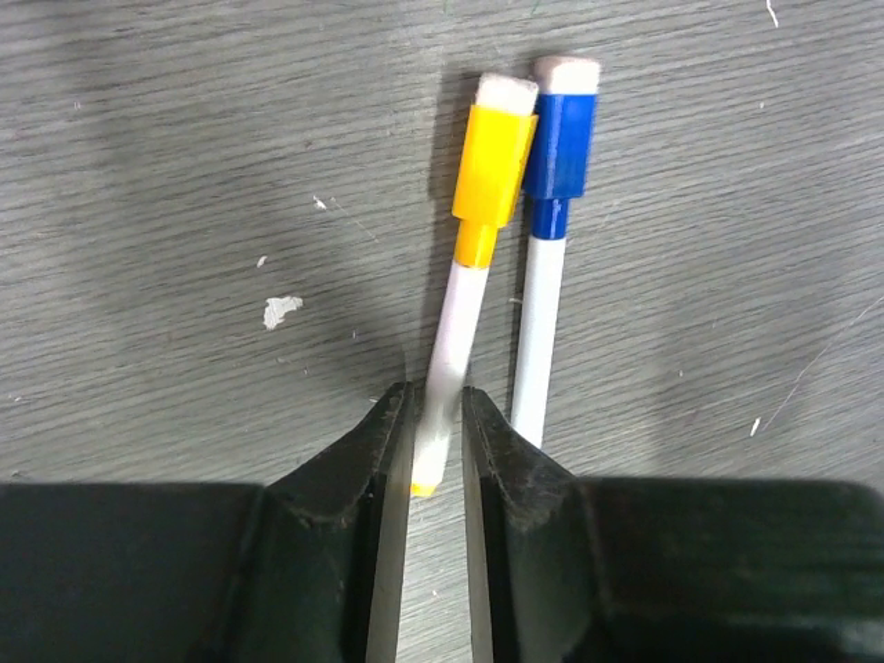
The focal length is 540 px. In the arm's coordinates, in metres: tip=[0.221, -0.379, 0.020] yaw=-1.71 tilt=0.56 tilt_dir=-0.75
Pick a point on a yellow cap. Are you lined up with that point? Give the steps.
Yellow cap: at (499, 137)
Spot straight below the gripper: (434, 395)
Offset right in the image ≈ 0.011 m
Offset up in the image ≈ 0.068 m
Image right, in the arm's axes = (cos(yaw), sin(yaw)) = (cos(-1.71), sin(-1.71)) = (-0.139, -0.990)
Image up, in the arm's axes = (-sin(yaw), cos(yaw)) = (0.990, -0.139)
Move = offset right × image right + offset up × image up = 0.011 × (-0.139, -0.990) + 0.068 × (0.990, -0.139) = (0.066, -0.020) m
Target = tip + move = (0.221, -0.379) + (0.066, -0.020) = (0.287, -0.399) m
Length of the move = √(0.066² + (-0.020)²) = 0.069 m
Lined up (within 0.02 m)? 0.069 ≥ 0.02, so no
